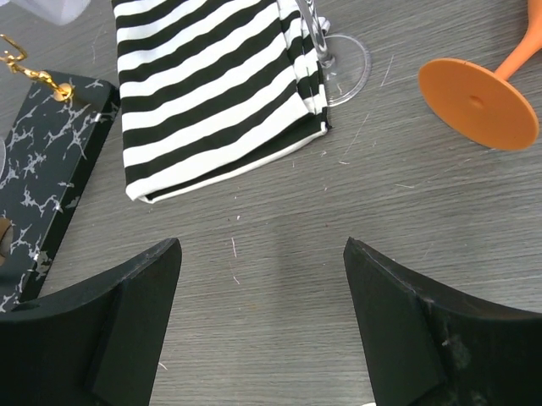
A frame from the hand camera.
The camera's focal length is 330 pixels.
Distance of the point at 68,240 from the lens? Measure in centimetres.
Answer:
Approx. 34.4 cm
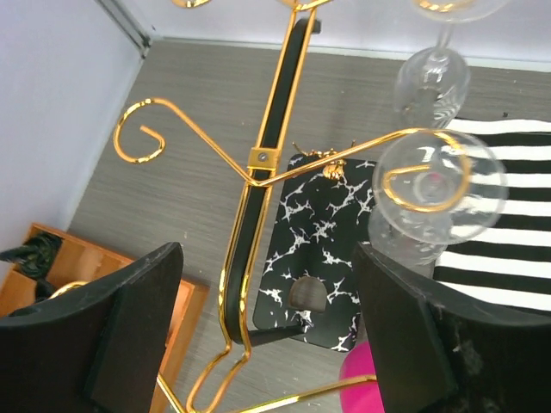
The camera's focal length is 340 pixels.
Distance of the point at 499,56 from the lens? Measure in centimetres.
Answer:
Approx. 50.2 cm
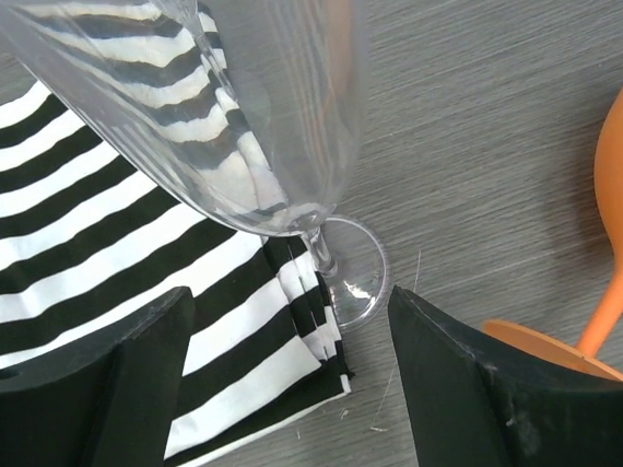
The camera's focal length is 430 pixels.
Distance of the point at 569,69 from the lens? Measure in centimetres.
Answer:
Approx. 25.9 cm
